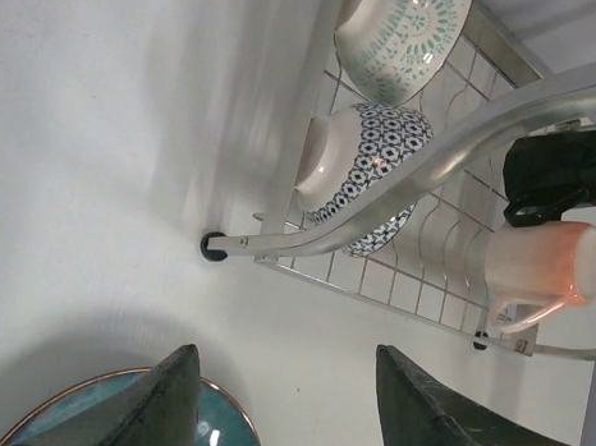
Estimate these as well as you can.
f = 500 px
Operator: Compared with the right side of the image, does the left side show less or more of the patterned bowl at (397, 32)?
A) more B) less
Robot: B
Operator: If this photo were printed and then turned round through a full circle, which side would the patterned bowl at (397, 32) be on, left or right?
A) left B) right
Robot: B
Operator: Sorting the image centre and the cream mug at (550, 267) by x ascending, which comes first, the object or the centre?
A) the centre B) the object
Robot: A
